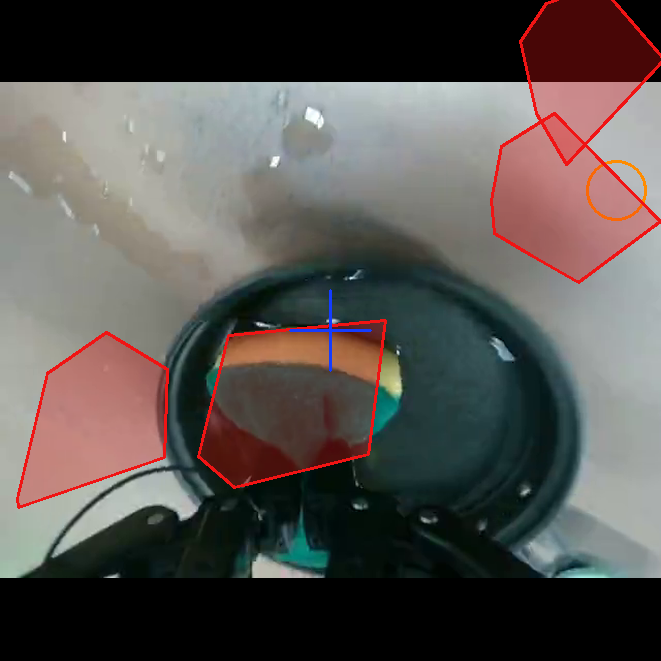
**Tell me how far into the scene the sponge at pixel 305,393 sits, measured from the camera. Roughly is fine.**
14 cm

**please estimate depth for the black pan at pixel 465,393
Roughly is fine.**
16 cm

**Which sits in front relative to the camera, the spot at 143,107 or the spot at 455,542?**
the spot at 455,542

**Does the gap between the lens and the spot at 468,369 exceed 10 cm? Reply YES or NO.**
YES

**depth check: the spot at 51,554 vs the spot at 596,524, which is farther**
the spot at 51,554

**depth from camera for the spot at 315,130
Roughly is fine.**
13 cm

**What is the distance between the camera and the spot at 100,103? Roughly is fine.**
14 cm

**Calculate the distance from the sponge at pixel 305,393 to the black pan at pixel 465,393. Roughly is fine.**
7 cm

